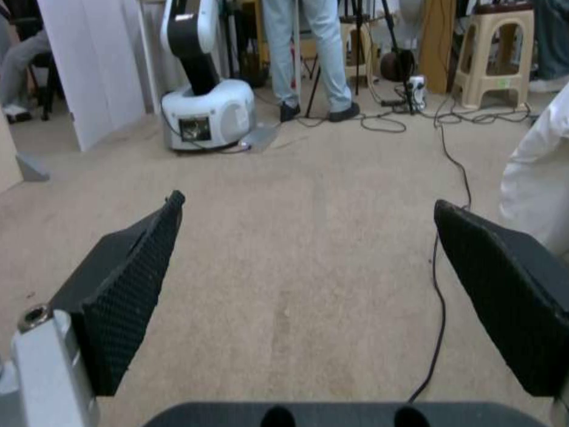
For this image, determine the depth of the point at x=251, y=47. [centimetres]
380.3 centimetres

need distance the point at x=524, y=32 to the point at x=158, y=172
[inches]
82.7 inches

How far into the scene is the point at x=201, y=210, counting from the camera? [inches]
46.4 inches

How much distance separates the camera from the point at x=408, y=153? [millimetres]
1441 millimetres

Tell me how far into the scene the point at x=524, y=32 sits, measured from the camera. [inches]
65.9 inches

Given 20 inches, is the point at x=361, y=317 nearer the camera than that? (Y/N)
N

